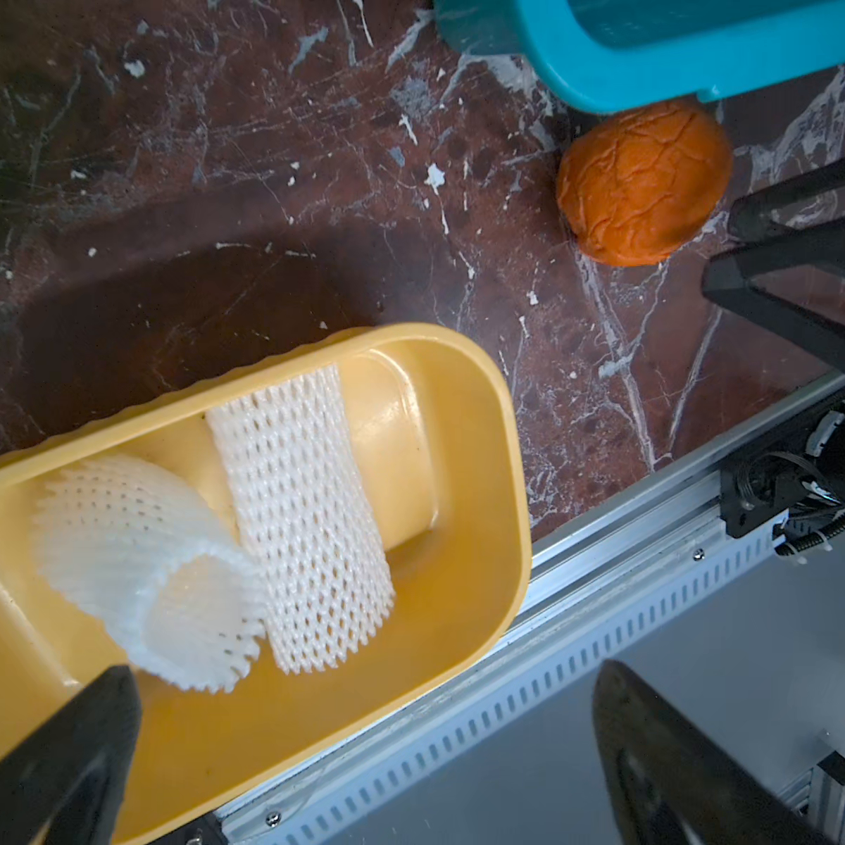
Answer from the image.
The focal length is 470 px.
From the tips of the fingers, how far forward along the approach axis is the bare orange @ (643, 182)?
6.2 inches

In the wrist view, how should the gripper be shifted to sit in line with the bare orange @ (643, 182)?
4.7 inches to the right, then 3.2 inches up

